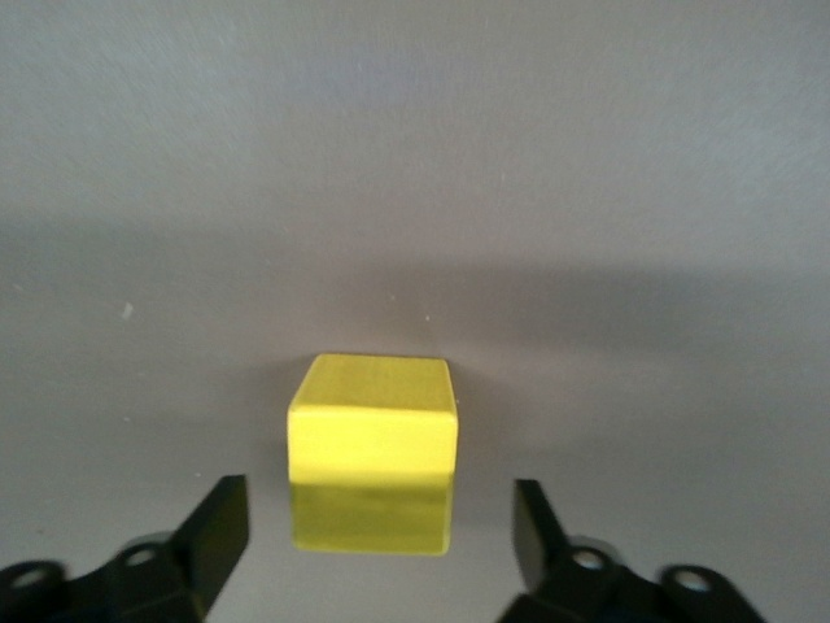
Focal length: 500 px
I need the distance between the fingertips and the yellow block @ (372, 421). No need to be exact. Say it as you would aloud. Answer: four centimetres
